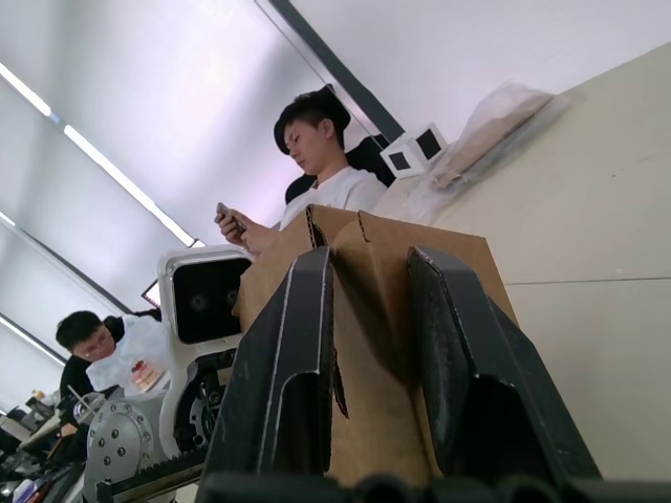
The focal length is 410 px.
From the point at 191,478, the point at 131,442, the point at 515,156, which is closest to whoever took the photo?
the point at 191,478

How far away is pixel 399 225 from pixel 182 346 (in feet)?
0.52

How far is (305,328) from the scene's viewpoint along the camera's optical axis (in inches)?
2.58

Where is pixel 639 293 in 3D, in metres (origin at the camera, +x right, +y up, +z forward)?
(0.213, -0.031, 0.284)

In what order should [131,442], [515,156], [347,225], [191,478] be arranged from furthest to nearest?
1. [515,156]
2. [131,442]
3. [191,478]
4. [347,225]

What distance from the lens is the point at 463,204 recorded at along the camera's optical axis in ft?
1.94

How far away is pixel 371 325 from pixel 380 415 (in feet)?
0.07

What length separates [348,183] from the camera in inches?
49.49

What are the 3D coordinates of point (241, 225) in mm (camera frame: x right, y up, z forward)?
(-245, 61, 1106)

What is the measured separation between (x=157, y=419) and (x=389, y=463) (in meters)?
0.22

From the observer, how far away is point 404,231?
0.11 m

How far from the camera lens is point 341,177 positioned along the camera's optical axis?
129.0 centimetres

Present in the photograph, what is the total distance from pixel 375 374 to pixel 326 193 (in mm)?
1228

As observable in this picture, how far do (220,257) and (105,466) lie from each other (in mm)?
158

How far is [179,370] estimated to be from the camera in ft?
0.72

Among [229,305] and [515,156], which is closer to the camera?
[229,305]

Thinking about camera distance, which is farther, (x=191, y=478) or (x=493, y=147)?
(x=493, y=147)

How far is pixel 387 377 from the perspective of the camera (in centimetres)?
8.9

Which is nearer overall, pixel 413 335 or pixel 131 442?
pixel 413 335

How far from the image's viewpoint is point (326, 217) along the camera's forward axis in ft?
0.38

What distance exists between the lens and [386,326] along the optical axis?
0.09 meters

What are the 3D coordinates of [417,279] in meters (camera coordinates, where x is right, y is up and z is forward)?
(0.018, -0.007, 0.089)

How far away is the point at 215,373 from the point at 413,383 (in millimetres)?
158
